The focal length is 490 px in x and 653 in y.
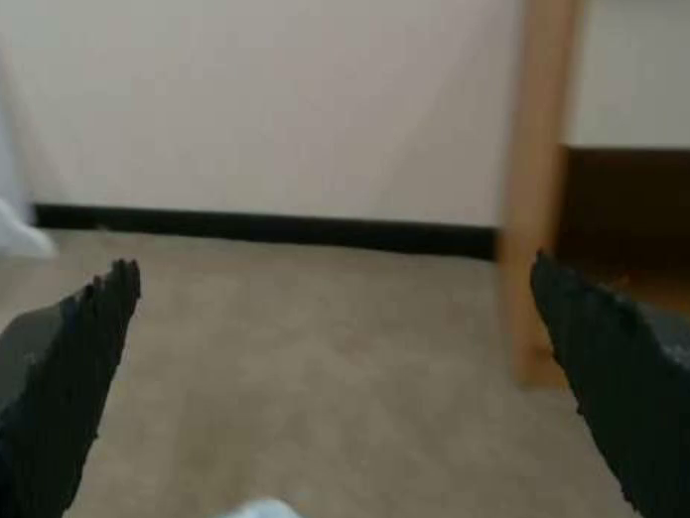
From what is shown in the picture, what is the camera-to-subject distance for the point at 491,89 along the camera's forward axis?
0.898 meters

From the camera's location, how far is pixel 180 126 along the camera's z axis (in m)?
1.024

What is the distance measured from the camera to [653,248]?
88.5 cm

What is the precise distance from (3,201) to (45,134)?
0.152m

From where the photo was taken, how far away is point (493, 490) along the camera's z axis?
0.601 metres

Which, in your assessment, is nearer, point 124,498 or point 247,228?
point 124,498

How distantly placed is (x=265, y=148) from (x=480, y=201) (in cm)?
44.0

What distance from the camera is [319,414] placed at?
695 mm

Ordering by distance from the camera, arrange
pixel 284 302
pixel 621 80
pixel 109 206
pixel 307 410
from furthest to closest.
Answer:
pixel 109 206 > pixel 284 302 > pixel 307 410 > pixel 621 80

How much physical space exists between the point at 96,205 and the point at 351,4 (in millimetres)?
715

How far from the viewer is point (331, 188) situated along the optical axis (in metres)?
1.020

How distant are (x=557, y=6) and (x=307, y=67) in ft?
1.518

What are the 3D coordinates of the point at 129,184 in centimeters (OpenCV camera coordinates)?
(-50.7, -13.3, 110.0)

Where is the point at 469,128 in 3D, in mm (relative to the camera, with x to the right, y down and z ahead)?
(228, -181, 930)

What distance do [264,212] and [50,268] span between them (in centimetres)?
48.5

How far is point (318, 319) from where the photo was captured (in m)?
0.867

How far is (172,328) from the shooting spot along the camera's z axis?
84.8 cm

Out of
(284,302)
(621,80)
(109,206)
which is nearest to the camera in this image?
(621,80)

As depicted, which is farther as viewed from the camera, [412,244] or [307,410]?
[412,244]

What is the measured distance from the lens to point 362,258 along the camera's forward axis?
3.359 feet

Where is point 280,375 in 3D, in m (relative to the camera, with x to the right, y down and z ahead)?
(-0.102, 0.138, 0.756)

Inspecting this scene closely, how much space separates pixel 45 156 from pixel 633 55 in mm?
1176
